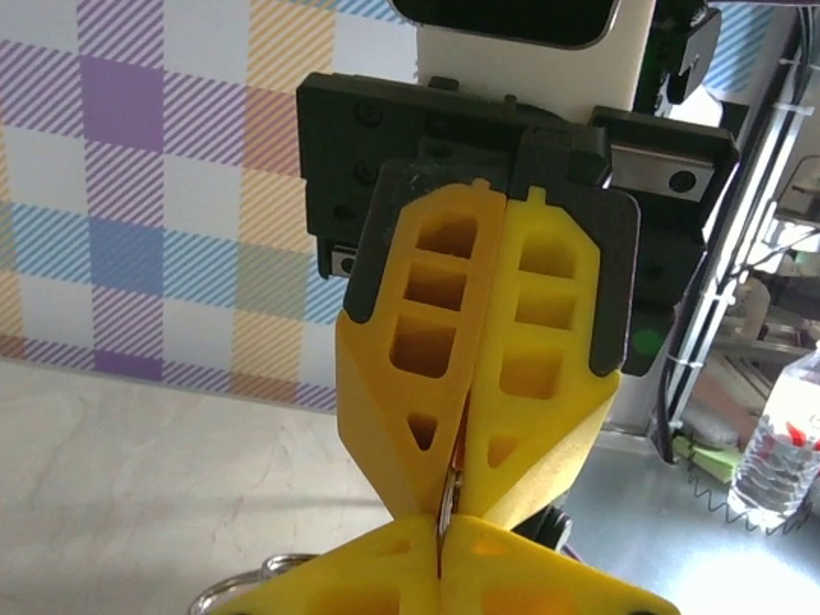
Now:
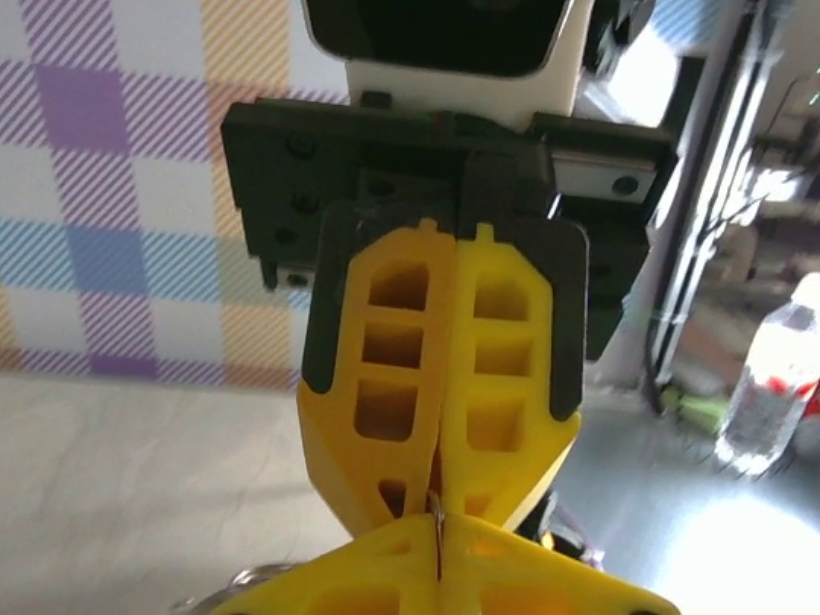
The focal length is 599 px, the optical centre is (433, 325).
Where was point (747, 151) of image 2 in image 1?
[773, 203]
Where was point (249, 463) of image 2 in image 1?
[250, 471]
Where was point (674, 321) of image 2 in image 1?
[692, 364]
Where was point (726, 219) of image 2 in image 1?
[750, 266]
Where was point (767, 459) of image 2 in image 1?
[782, 513]
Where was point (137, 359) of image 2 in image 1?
[144, 358]
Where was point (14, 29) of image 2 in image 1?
[66, 21]
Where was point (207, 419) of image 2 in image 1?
[210, 424]
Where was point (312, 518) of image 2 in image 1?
[309, 532]
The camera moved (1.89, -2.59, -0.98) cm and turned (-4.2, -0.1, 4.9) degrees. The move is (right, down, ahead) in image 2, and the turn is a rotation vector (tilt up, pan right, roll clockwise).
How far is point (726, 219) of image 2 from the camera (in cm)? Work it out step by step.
Same point in image 1: (750, 266)
Lens distortion: small
Corrected for the turn = (750, 266) rotated by (4.2, 0.1, -4.9) degrees = (747, 194)
Disparity in y = 194 - 219 = -25 px
Pixels from centre = 194 - 325 = -131 px
Depth = (focal length × move down - pixels from centre × move ahead) / disparity = (599 × (-2.59) - (-131) × (-0.98)) / (-25) = (-1551.41 - 128.38) / (-25) = -1679.79 / (-25) = 67.2 cm
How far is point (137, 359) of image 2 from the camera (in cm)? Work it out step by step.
Same point in image 1: (144, 358)
Lens distortion: small
Corrected for the turn = (144, 358) rotated by (4.2, 0.1, -4.9) degrees = (148, 339)
Disparity in y = 339 - 359 = -20 px
Pixels from centre = 339 - 325 = 14 px
Depth = (focal length × move down - pixels from centre × move ahead) / disparity = (599 × (-2.59) - 14 × (-0.98)) / (-20) = (-1551.41 - (-13.72)) / (-20) = -1537.69 / (-20) = 76.9 cm
